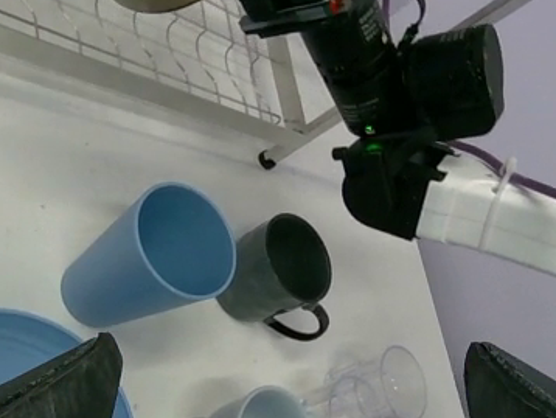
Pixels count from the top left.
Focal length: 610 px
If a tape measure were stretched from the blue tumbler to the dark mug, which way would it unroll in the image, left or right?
Right

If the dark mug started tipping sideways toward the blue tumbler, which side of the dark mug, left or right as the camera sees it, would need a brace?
Left

